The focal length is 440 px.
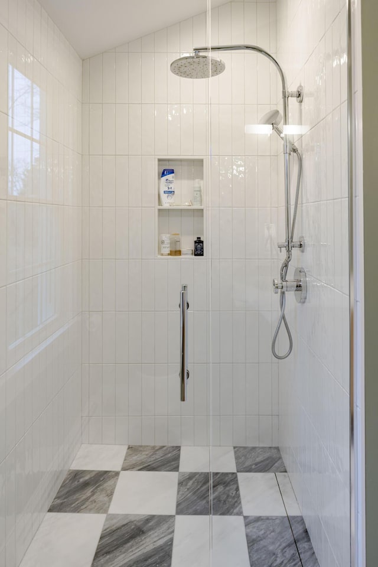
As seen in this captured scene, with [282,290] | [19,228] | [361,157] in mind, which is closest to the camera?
[361,157]

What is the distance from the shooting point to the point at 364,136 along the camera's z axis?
102cm

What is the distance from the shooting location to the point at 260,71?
1.23 m

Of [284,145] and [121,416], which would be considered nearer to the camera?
[284,145]

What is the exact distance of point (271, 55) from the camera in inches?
46.9

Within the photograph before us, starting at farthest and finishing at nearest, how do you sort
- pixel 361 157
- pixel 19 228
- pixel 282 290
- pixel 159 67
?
pixel 159 67
pixel 19 228
pixel 282 290
pixel 361 157

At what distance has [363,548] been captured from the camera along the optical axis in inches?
41.3

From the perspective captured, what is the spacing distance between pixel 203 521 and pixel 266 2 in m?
1.87

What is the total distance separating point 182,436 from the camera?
2.44 metres

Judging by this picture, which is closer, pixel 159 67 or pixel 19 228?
pixel 19 228

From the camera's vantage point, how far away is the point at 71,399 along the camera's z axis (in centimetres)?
228

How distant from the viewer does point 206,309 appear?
6.20 ft

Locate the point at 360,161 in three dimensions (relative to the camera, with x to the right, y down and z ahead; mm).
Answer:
(408, -290, 1036)

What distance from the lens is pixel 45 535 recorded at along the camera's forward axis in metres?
1.76

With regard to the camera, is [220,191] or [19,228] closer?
[220,191]

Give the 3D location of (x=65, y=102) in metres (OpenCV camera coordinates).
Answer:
(-0.61, -0.89, 2.15)

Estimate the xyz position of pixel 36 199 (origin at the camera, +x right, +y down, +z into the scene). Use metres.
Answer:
(-0.63, -0.34, 1.79)

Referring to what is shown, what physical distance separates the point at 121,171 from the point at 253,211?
4.42ft

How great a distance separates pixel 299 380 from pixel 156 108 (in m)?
1.75

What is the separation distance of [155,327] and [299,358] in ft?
4.33

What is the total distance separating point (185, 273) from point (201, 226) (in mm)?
280

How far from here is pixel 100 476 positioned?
2188 millimetres

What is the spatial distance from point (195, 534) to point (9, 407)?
0.89 m
